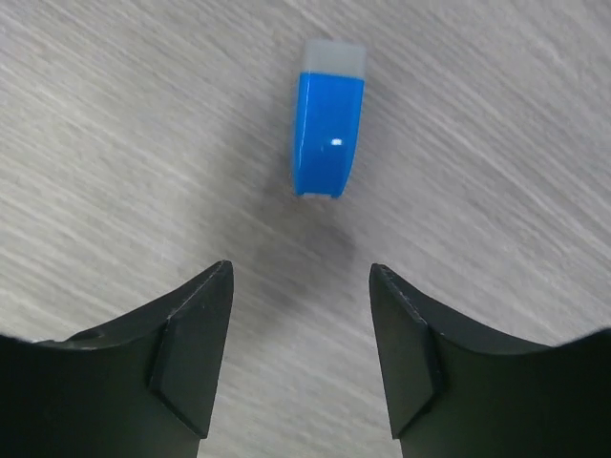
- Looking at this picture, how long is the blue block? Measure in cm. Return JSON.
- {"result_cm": 5.0}
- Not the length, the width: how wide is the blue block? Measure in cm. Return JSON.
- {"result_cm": 2.2}
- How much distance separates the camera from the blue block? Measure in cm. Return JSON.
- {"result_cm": 12.2}
